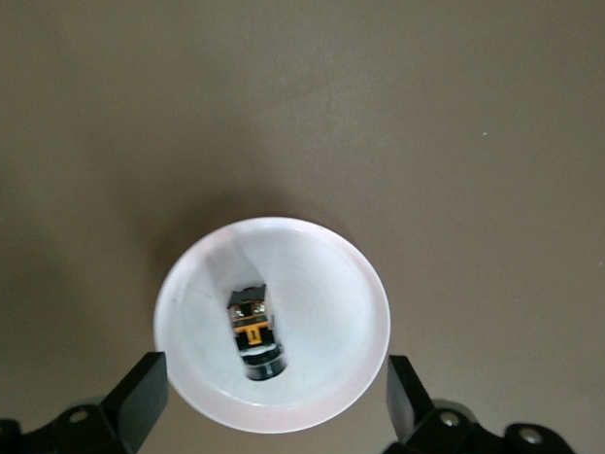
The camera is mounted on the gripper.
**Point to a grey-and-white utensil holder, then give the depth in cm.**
not in the image

**Give the pixel coordinates of the plate.**
[321, 284]

